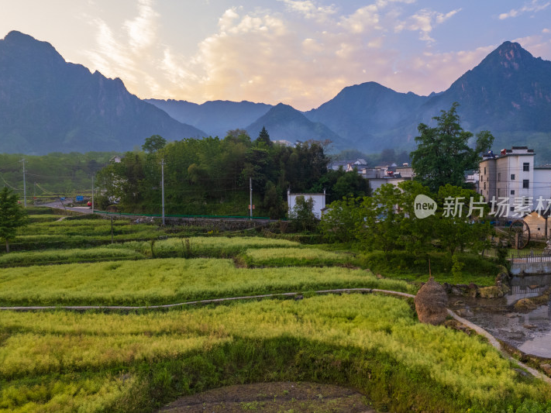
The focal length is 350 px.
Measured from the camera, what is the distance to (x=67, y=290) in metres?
21.8

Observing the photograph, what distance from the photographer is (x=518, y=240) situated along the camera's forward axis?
36.3 m

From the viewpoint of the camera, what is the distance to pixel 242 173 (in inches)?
2397

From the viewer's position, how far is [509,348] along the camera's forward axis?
14685 mm

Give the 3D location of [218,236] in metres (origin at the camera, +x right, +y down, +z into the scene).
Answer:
(-7.39, 3.89, 44.69)

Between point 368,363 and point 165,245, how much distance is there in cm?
2870

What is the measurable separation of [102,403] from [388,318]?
12.4 metres

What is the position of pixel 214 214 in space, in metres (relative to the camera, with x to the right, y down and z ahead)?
(-10.73, 1.36, 60.82)

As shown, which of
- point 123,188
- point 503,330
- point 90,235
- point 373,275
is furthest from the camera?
point 123,188

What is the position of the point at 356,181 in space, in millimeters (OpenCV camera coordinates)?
(13728, -4182, 58612)

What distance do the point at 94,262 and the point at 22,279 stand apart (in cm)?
636

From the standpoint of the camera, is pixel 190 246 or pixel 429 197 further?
pixel 190 246

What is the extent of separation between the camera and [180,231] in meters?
48.6

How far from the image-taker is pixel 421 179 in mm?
51386

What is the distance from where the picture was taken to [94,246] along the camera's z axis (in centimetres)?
3880

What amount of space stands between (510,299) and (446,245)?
19.2 ft

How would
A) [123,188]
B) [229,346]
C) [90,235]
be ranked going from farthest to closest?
1. [123,188]
2. [90,235]
3. [229,346]

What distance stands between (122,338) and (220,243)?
23.7 m

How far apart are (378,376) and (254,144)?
60843 millimetres

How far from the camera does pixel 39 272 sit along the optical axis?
2678 cm

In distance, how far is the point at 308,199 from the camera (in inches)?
1998

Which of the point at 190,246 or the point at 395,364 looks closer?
the point at 395,364

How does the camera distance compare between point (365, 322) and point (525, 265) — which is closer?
point (365, 322)
